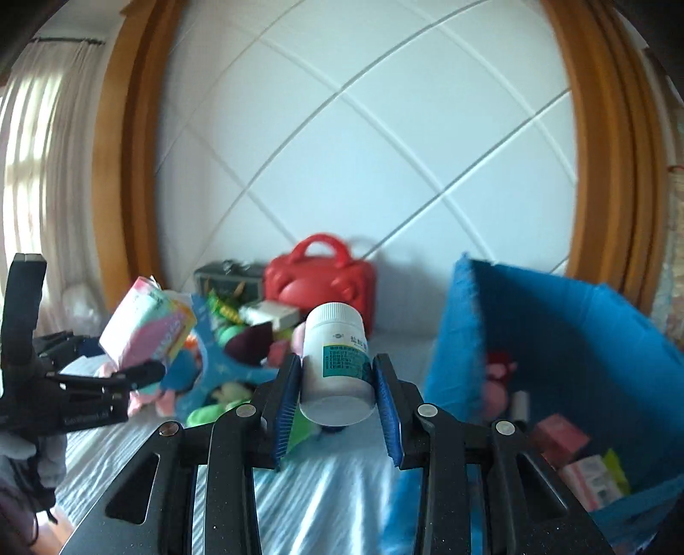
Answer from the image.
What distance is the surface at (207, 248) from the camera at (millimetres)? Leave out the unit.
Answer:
889
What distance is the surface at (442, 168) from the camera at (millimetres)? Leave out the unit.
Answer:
635
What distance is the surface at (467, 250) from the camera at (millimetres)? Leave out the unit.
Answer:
694
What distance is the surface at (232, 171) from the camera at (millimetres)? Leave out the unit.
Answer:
748
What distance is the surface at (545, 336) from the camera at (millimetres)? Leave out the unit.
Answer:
483
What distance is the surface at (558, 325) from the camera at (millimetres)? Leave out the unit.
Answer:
463
